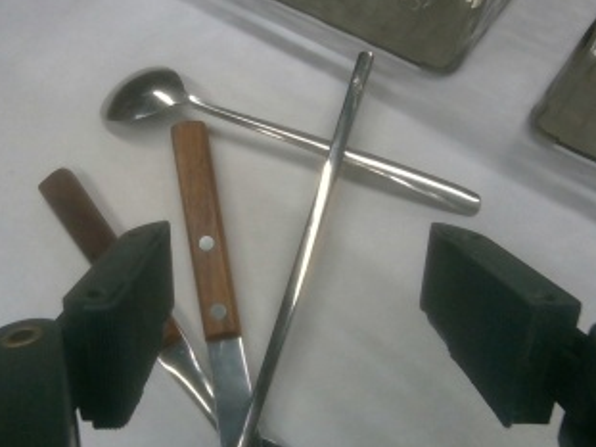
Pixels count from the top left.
the darker wooden handle @ (75,221) camera range:
169 mm
viewer distance to pixel (238,332):
150 mm
the wooden-handled knife @ (204,240) camera range:
162 mm
depth at pixel (22,167):
193 mm
